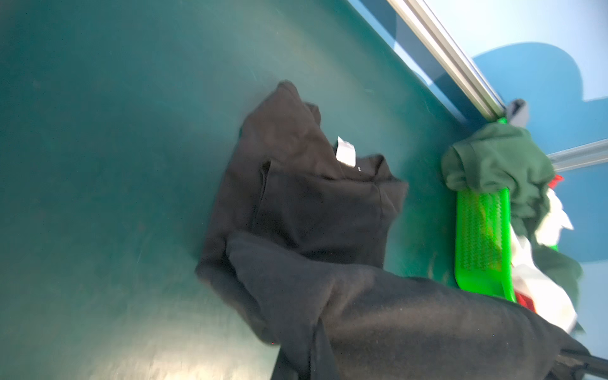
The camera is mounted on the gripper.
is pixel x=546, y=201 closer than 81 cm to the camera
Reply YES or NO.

YES

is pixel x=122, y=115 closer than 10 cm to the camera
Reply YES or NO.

NO

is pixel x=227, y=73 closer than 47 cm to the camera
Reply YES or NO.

YES

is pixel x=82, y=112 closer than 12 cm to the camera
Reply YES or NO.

NO

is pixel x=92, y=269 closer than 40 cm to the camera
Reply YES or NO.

YES

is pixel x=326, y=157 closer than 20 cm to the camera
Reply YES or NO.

NO

